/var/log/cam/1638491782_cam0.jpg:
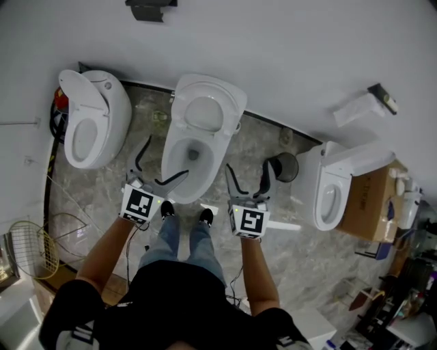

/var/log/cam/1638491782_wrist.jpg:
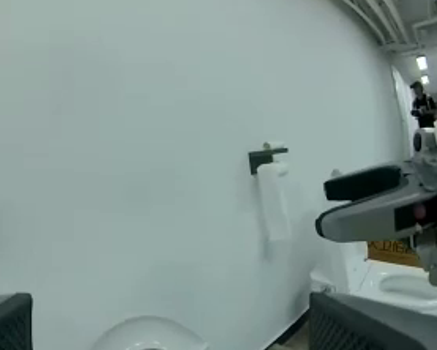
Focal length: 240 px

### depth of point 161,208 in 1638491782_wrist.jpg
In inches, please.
29.2 inches

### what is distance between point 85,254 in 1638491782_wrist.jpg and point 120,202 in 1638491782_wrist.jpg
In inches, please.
7.2 inches

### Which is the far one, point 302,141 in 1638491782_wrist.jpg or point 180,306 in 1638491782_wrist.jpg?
point 302,141 in 1638491782_wrist.jpg

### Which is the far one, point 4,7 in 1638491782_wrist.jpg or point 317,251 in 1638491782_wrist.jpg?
point 317,251 in 1638491782_wrist.jpg

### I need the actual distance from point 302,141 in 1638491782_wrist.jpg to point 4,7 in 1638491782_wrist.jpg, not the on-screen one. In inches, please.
56.9 inches

